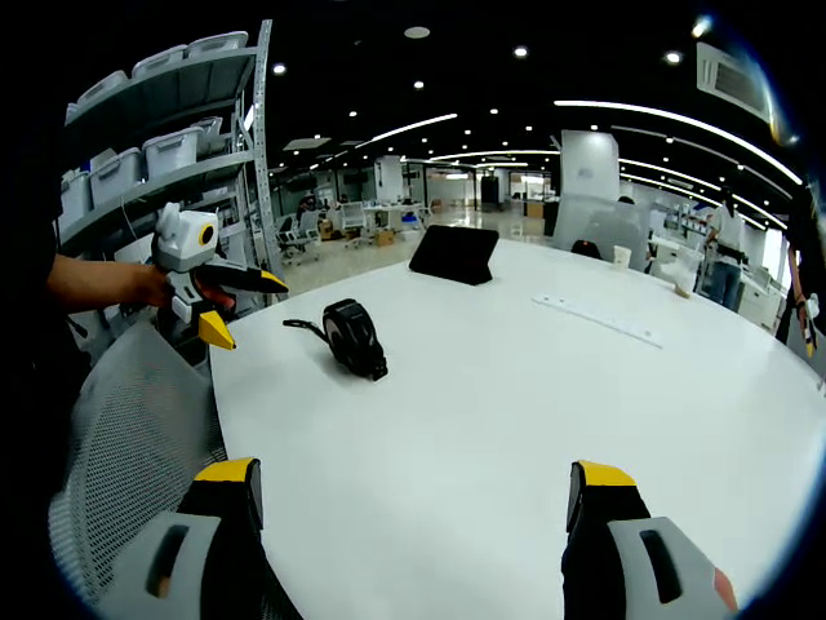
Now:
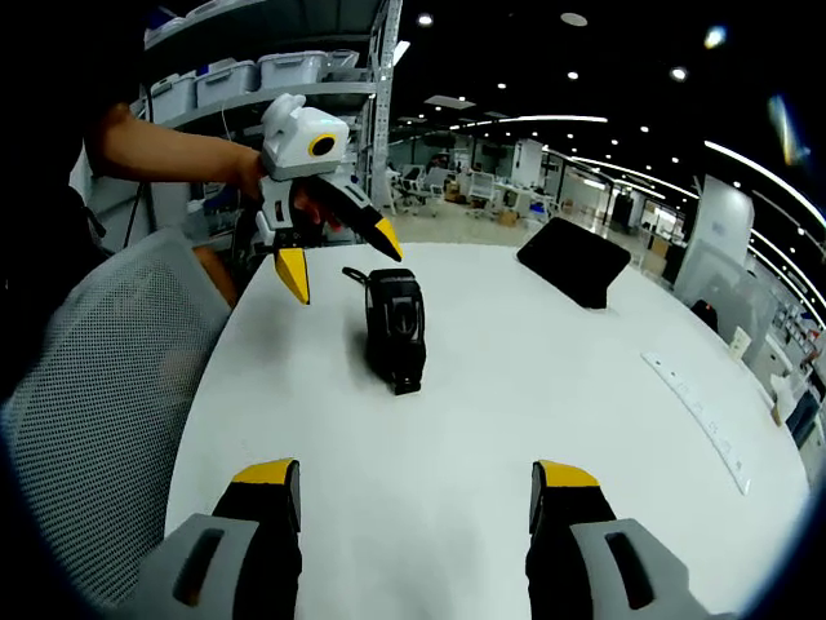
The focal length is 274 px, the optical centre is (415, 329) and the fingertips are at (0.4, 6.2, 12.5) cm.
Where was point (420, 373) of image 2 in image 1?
[384, 362]
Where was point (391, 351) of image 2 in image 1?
[361, 353]
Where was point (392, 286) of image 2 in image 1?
[346, 310]
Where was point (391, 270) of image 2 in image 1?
[340, 302]
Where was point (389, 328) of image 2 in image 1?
[355, 338]
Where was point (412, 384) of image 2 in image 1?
[383, 369]
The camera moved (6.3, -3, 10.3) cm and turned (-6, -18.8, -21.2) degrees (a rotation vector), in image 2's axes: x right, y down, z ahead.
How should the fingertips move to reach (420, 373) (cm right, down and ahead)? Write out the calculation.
Same point in image 1: (384, 362)
Lens distortion: small
Without the rotation = (384, 362) rotated by (6, 18.8, 21.2) degrees = (468, 337)
Disparity in x = 468 - 420 = 48 px
Pixels from centre = 468 - 415 = 53 px
Depth = (focal length * move right - pixels from centre * move ahead) / disparity = (274 * 6.3 - 53 * 10.3) / 48 = (1726.2 - 545.9) / 48 = 1180.3 / 48 = 24.6 cm
Right of the camera = (x - centre x) * depth / focal length = (420 - 415) * 24.6 / 274 = 0.4 cm
Down from the camera = (y - centre y) * depth / focal length = (373 - 329) * 24.6 / 274 = 4.0 cm
Offset = (right, down, depth) - fingertips = (0.4, 4.0, 24.6) - (0.4, 6.2, 12.5) = (0.0, -2.2, 12.1) cm
Is that point where the fingertips would close? no
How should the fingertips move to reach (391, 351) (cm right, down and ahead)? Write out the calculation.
Same point in image 1: (361, 353)
Lens distortion: small
Without the rotation = (361, 353) rotated by (6, 18.8, 21.2) degrees = (450, 320)
Disparity in x = 450 - 391 = 59 px
Pixels from centre = 450 - 415 = 35 px
Depth = (focal length * move right - pixels from centre * move ahead) / disparity = (274 * 6.3 - 35 * 10.3) / 59 = (1726.2 - 360.5) / 59 = 1365.7 / 59 = 23.1 cm
Right of the camera = (x - centre x) * depth / focal length = (391 - 415) * 23.1 / 274 = -2.0 cm
Down from the camera = (y - centre y) * depth / focal length = (351 - 329) * 23.1 / 274 = 1.9 cm
Offset = (right, down, depth) - fingertips = (-2.0, 1.9, 23.1) - (0.4, 6.2, 12.5) = (-2.4, -4.3, 10.6) cm
Is that point where the fingertips would close? no
